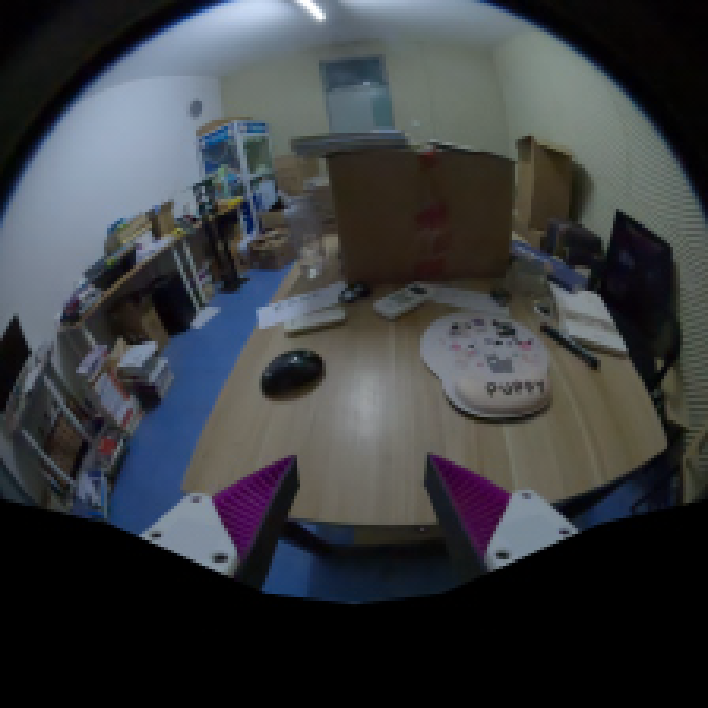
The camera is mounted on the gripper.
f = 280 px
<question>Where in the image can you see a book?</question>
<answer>[583, 320]</answer>
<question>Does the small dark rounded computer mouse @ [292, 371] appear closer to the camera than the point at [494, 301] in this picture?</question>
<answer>yes</answer>
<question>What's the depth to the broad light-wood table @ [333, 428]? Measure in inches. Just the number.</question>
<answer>13.9</answer>
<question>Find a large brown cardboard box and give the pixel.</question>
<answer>[418, 210]</answer>
